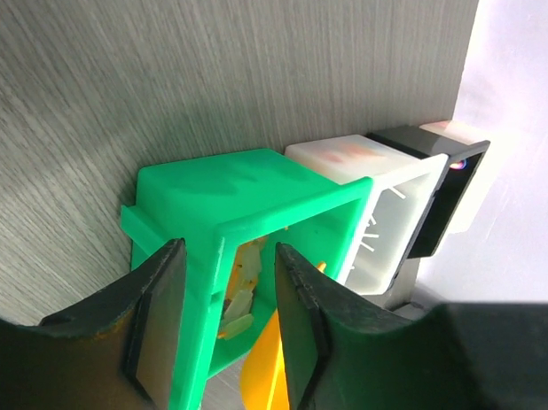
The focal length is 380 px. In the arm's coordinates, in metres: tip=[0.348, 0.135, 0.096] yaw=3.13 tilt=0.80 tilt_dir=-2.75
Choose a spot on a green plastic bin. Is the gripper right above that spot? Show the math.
Green plastic bin: pixel (217, 201)
Where the gripper would land: (213, 235)
Offset right in the image ≈ 0.015 m
Offset up in the image ≈ 0.002 m
Image right, in the arm's axes = (cos(yaw), sin(yaw)) = (cos(3.13), sin(3.13)) = (-1.000, 0.012)
Image up, in the arm's axes = (-sin(yaw), cos(yaw)) = (-0.012, -1.000)
Move = offset right × image right + offset up × image up = 0.015 × (-1.000, 0.012) + 0.002 × (-0.012, -1.000) = (-0.015, -0.002) m
New position = tip + move = (0.348, 0.135) + (-0.015, -0.002) = (0.333, 0.133) m
Length of the move = √((-0.015)² + (-0.002)²) = 0.015 m
Lined up (within 0.02 m)? 0.015 < 0.02, so yes
